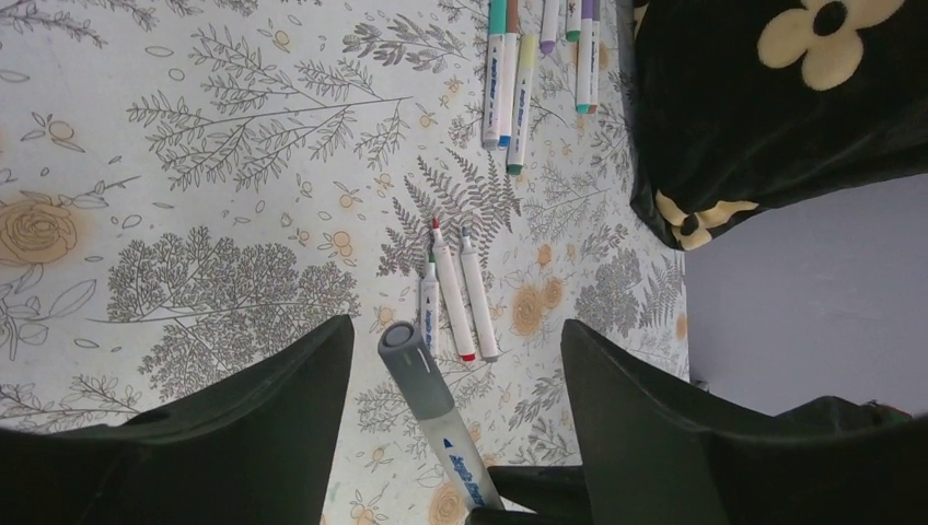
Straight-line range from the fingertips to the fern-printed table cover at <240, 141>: 17.5cm.
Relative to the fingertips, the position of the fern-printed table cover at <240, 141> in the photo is higher.
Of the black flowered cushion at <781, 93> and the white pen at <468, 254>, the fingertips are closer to the white pen.
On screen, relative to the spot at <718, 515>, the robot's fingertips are higher.
